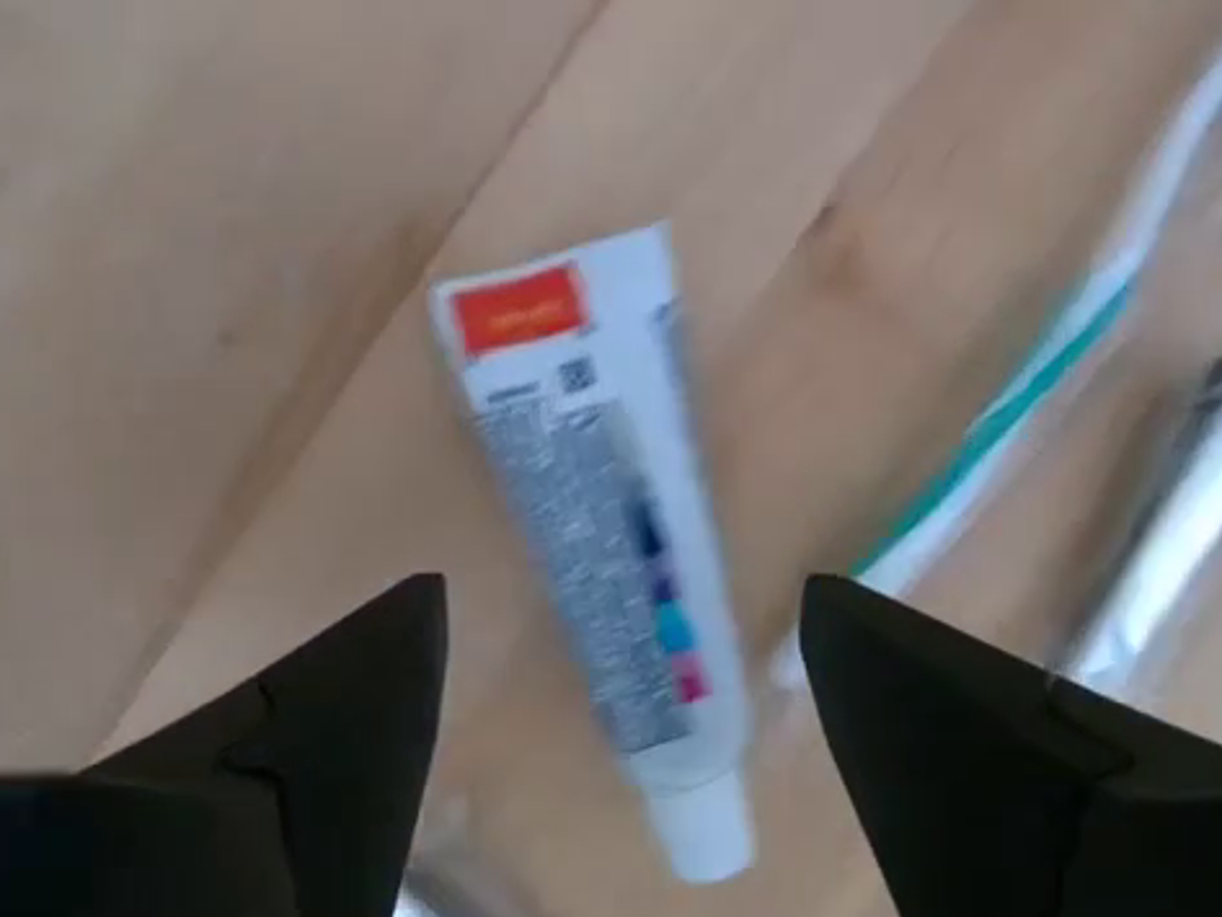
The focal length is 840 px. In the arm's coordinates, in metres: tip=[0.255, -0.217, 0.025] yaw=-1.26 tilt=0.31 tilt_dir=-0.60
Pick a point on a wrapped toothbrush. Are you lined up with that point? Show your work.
Wrapped toothbrush: pixel (1014, 388)
Spot straight below the gripper: (597, 584)
Offset right in the picture ≈ 0.076 m
Offset up in the picture ≈ 0.027 m
Picture right, in the arm's axes = (cos(yaw), sin(yaw)) = (cos(-1.26), sin(-1.26)) = (0.306, -0.952)
Picture up, in the arm's axes = (-sin(yaw), cos(yaw)) = (0.952, 0.306)
Move = offset right * picture right + offset up * picture up = 0.076 * (0.306, -0.952) + 0.027 * (0.952, 0.306) = (0.049, -0.064) m
Target = tip + move = (0.255, -0.217) + (0.049, -0.064) = (0.304, -0.281) m
Length of the move = sqrt(0.049^2 + (-0.064)^2) = 0.081 m
Lined up (within 0.02 m)? 0.081 >= 0.02, so no
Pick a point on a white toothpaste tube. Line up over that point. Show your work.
White toothpaste tube: pixel (587, 569)
Spot straight below the gripper: (597, 584)
Offset right in the picture ≈ -0.002 m
Offset up in the picture ≈ 0.002 m
Picture right, in the arm's axes = (cos(yaw), sin(yaw)) = (cos(-1.26), sin(-1.26)) = (0.306, -0.952)
Picture up, in the arm's axes = (-sin(yaw), cos(yaw)) = (0.952, 0.306)
Move = offset right * picture right + offset up * picture up = -0.002 * (0.306, -0.952) + 0.002 * (0.952, 0.306) = (0.001, 0.003) m
Target = tip + move = (0.255, -0.217) + (0.001, 0.003) = (0.256, -0.214) m
Length of the move = sqrt(0.001^2 + 0.003^2) = 0.003 m
Lined up to begin with (within 0.02 m)? 0.003 < 0.02, so yes
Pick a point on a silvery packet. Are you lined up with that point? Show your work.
Silvery packet: pixel (1194, 479)
Spot straight below the gripper: (597, 584)
Offset right in the picture ≈ 0.106 m
Offset up in the picture ≈ 0.011 m
Picture right, in the arm's axes = (cos(yaw), sin(yaw)) = (cos(-1.26), sin(-1.26)) = (0.306, -0.952)
Picture up, in the arm's axes = (-sin(yaw), cos(yaw)) = (0.952, 0.306)
Move = offset right * picture right + offset up * picture up = 0.106 * (0.306, -0.952) + 0.011 * (0.952, 0.306) = (0.043, -0.098) m
Target = tip + move = (0.255, -0.217) + (0.043, -0.098) = (0.298, -0.315) m
Length of the move = sqrt(0.043^2 + (-0.098)^2) = 0.107 m
Lined up (within 0.02 m)? 0.107 >= 0.02, so no
